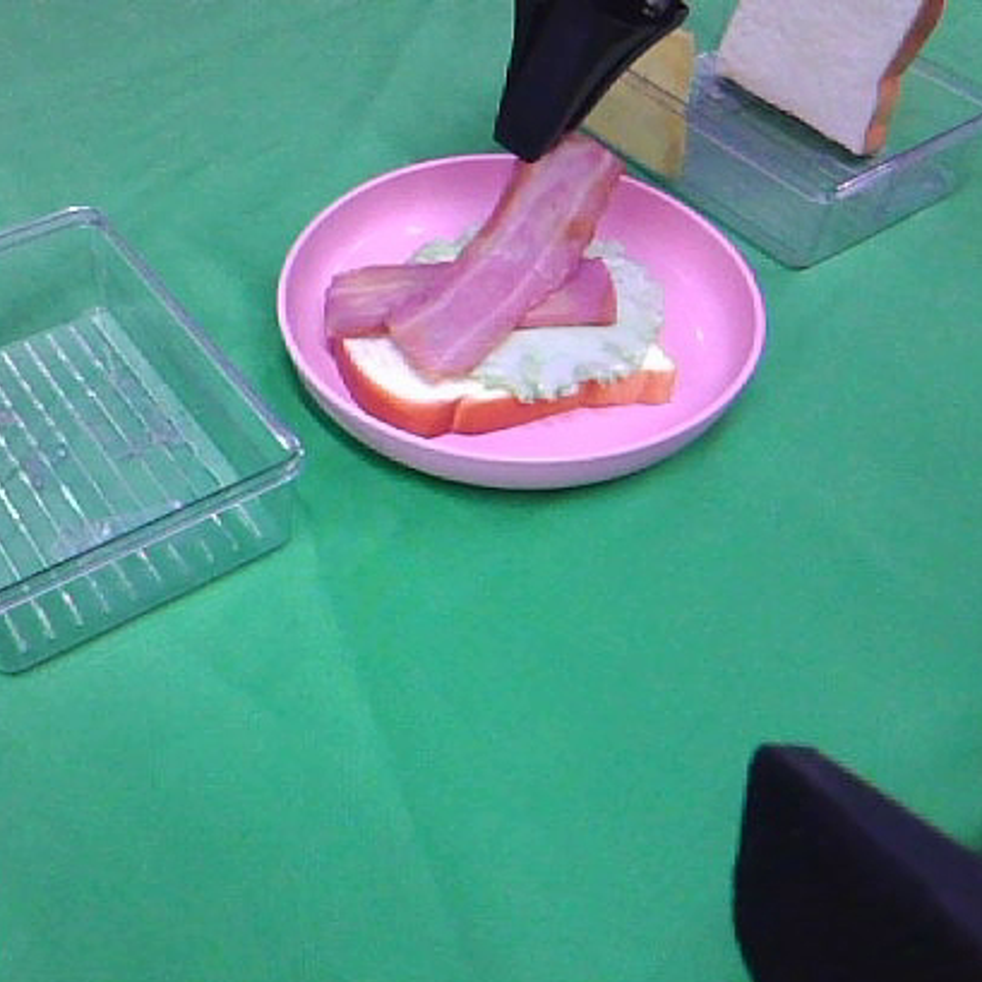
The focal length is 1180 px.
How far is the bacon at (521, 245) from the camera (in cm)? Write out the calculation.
Real span ≈ 13.0 cm
Endpoints: (416, 369), (604, 148)
Span in pixels = √((604 − 416)² + (369 − 148)²) = 290 px
Distance from the camera = focal length × real span ÷ span in pixels = 1180 × 13.0 ÷ 290 = 52.9 cm
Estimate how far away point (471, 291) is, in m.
0.515
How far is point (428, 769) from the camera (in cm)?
40.2
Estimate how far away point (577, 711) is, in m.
0.417
